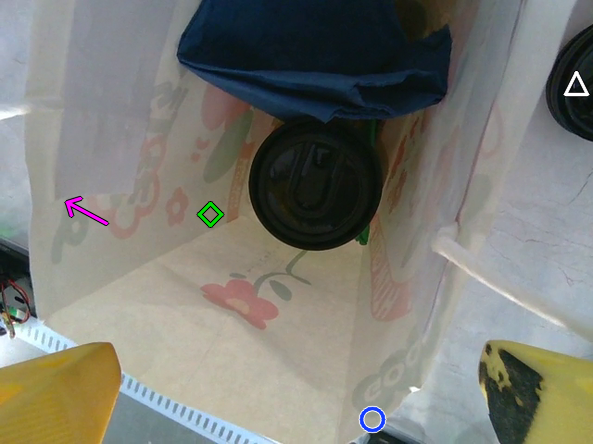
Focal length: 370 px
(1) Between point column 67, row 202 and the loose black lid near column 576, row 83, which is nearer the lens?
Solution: point column 67, row 202
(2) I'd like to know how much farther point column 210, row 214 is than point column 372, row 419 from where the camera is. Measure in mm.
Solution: ~130 millimetres
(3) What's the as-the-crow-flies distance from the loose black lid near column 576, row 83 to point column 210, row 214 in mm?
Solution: ~294 millimetres
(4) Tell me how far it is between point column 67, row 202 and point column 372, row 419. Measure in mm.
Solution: ~123 millimetres
